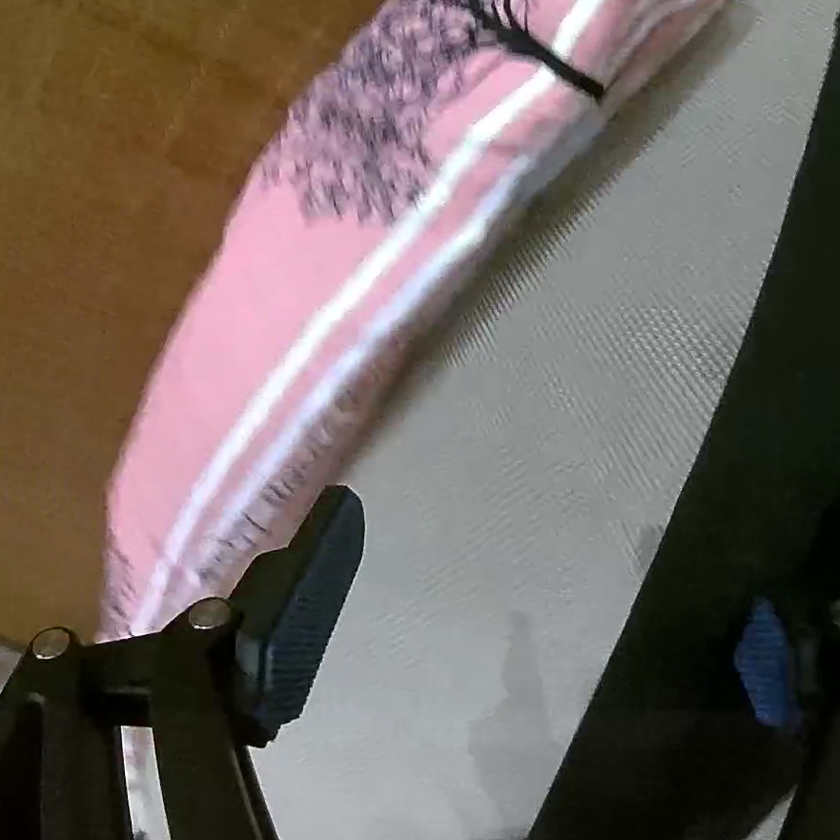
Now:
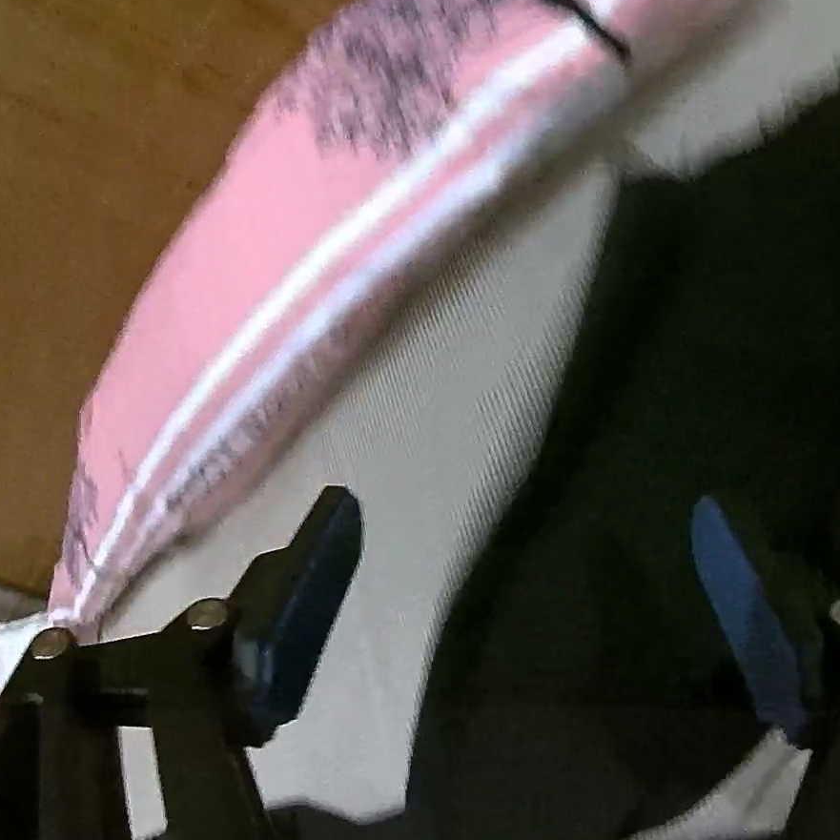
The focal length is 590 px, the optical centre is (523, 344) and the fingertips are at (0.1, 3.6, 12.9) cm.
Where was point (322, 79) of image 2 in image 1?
[303, 148]
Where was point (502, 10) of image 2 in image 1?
[467, 61]
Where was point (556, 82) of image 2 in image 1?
[528, 126]
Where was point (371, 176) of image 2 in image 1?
[359, 242]
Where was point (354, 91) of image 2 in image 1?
[333, 158]
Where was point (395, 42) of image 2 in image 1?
[366, 104]
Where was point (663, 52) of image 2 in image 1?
[635, 81]
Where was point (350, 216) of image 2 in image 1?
[344, 285]
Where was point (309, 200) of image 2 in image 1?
[302, 271]
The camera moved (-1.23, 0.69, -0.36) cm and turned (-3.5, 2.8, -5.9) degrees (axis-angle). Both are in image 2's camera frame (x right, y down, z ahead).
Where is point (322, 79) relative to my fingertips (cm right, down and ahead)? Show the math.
In image 1: (303, 148)
Lens distortion: too large to triangulate
Depth by eye ~ 27.3 cm
Right of the camera ~ -10.5 cm
Down from the camera ~ -13.8 cm
From the fingertips = (right, down, depth) - fingertips = (-10.5, -13.8, 27.3) - (0.1, 3.6, 12.9) = (-10.6, -17.4, 14.4) cm
Between the fingers? no
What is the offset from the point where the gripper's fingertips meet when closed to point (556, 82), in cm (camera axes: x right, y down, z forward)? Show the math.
In image 1: (528, 126)
Lens distortion: large, but it mostly cancels out here
Corrected for the turn = (528, 126) rotated by (3.5, -2.8, 5.9) degrees = (524, 84)
Parallax in x = 524 - 556 = -32 px
Pixels from centre = 524 - 523 = 1 px
Depth = (focal length * move right - pixels from centre * move ahead) / parallax = (590 * (-1.23) - 1 * (-0.36)) / (-32) = (-725.7 - (-0.36)) / (-32) = -725.34 / (-32) = 22.7 cm
Right of the camera ~ 1.4 cm
Down from the camera ~ -10.9 cm
From the fingertips = (right, down, depth) - fingertips = (1.4, -10.9, 22.7) - (0.1, 3.6, 12.9) = (1.3, -14.5, 9.8) cm
Between the fingers? no
